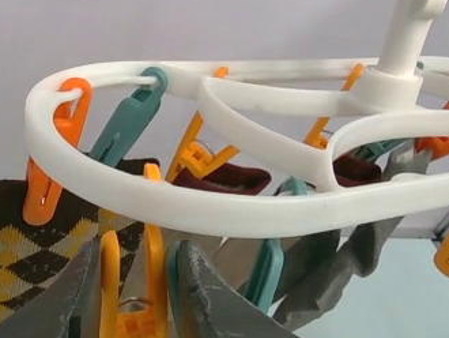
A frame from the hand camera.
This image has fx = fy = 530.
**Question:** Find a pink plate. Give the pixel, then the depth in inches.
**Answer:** No pink plate in this image.

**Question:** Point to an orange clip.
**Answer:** 134,330

